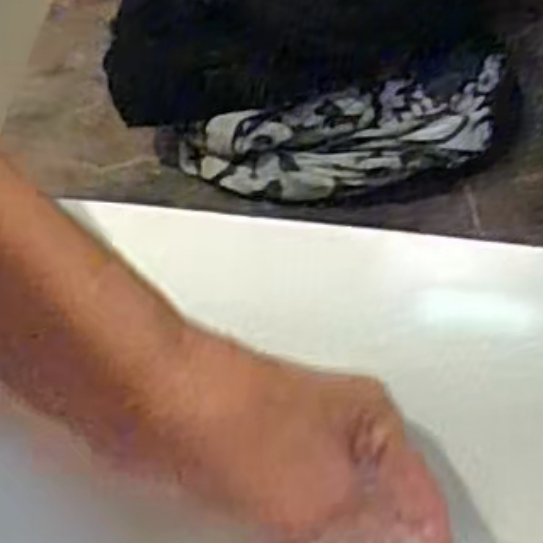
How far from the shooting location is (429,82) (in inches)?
17.81

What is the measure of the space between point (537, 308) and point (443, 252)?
3.5 cm

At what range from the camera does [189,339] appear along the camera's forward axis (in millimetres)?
284

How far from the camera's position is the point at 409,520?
0.31 m

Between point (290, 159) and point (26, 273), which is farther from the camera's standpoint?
point (290, 159)

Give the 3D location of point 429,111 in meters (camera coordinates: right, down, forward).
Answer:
(0.067, -0.067, 0.453)

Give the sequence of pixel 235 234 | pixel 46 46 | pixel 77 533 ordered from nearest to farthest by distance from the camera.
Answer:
pixel 77 533
pixel 235 234
pixel 46 46

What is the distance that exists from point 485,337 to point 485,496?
5.0cm

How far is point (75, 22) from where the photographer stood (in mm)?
545

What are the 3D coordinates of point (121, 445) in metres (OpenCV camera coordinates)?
(-0.044, 0.051, 0.320)

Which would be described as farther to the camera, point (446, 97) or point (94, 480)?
point (446, 97)

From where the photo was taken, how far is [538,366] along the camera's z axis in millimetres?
349

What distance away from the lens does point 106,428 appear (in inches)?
12.52

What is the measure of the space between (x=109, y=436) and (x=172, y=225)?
0.263 feet

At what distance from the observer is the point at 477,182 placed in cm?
47.6

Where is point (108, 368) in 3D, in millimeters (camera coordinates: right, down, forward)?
(-42, 25, 278)

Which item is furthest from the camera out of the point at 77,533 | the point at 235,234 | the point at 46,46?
the point at 46,46

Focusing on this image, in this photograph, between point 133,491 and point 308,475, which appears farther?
point 133,491

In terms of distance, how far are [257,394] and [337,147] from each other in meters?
0.20

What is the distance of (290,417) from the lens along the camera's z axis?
287mm

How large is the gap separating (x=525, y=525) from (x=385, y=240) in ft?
0.33

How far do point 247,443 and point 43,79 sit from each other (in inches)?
12.12

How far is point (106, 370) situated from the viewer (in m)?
0.28
